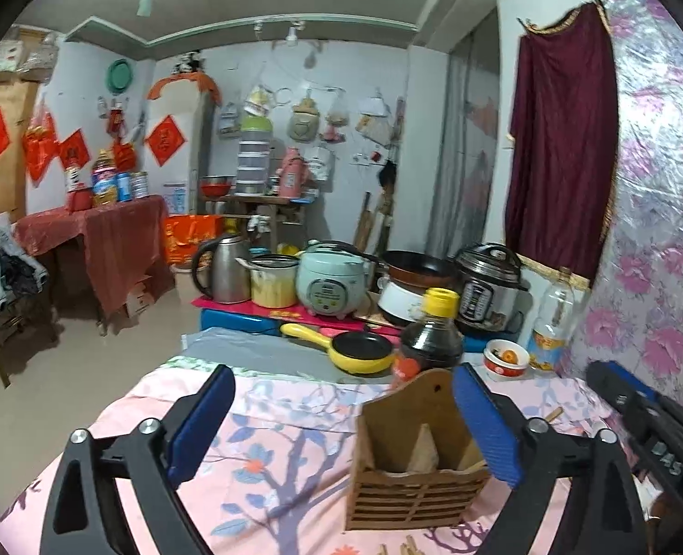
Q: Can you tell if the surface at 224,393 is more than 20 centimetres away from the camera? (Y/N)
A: N
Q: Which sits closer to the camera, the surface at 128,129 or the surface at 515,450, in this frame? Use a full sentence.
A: In the depth comparison of the surface at 128,129 and the surface at 515,450, the closer one is the surface at 515,450.
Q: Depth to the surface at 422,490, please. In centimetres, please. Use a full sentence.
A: From the lens, the surface at 422,490 is about 21 centimetres away.
